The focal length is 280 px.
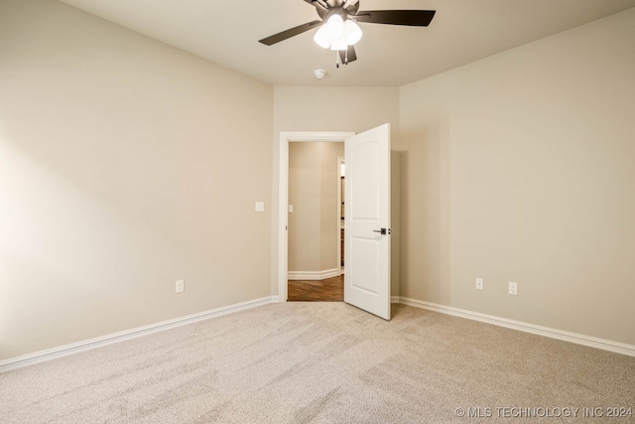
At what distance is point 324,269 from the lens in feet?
16.1

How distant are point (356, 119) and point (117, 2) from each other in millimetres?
2504

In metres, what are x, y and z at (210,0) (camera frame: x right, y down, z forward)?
(-0.80, -1.59, 2.13)

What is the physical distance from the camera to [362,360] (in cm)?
209

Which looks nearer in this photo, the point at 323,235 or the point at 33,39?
the point at 33,39

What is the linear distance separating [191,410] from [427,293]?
267 centimetres

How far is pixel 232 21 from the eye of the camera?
2365 millimetres

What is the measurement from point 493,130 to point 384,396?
8.74 feet

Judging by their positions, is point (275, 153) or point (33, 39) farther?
point (275, 153)

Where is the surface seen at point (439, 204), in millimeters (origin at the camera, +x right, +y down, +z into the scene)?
(1401, -91, 3258)

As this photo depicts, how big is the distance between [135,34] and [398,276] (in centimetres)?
373

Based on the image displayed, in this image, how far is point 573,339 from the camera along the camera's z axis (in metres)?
2.42

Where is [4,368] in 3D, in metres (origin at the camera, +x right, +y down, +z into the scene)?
(-2.14, 1.07, 1.93)

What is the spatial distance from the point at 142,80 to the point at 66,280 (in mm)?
1794

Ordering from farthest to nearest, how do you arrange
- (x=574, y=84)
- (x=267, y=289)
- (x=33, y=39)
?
(x=267, y=289) > (x=574, y=84) > (x=33, y=39)

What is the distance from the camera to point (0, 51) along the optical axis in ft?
6.40

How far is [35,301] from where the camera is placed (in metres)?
2.06

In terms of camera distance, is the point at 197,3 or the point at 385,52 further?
the point at 385,52

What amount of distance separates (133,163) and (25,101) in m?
0.76

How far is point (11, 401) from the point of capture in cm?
162

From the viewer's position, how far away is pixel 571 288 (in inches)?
96.3

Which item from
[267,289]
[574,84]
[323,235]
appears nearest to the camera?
[574,84]

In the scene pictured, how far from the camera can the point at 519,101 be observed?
8.93ft
